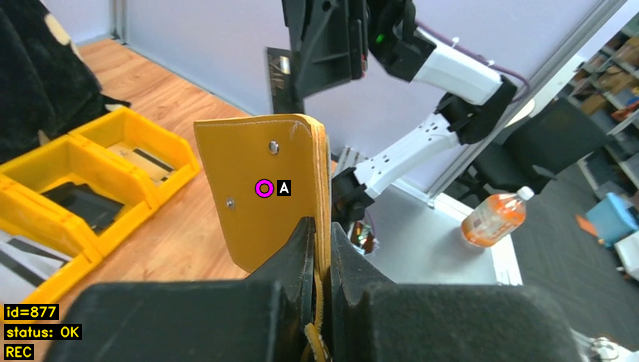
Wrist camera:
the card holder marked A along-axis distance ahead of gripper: 0.025 m
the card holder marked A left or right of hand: Left
